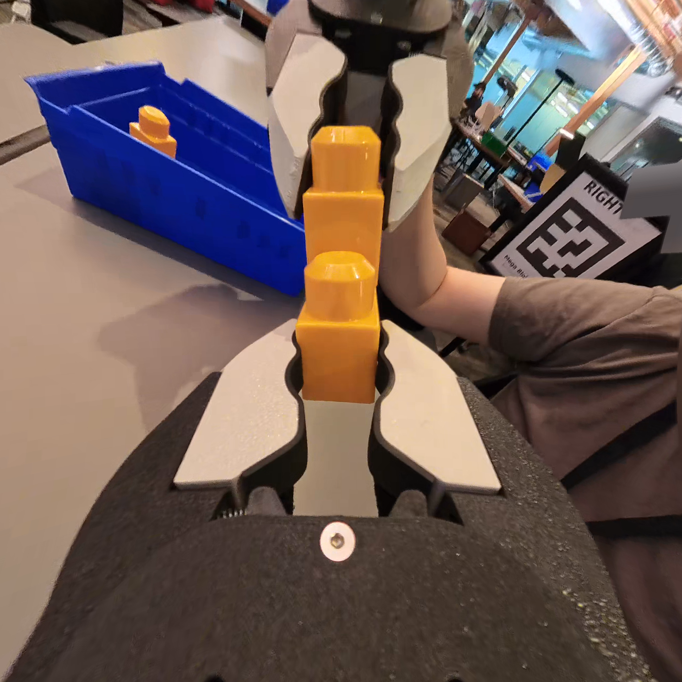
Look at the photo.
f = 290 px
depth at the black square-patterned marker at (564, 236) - 674 millimeters
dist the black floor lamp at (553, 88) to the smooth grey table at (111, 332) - 7467 millimeters
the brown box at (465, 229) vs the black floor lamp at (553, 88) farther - the black floor lamp
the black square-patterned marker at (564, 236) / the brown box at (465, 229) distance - 2627 millimeters
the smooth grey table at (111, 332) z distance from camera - 250 millimeters
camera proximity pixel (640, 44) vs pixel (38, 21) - pixel (38, 21)
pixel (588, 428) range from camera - 331 millimeters
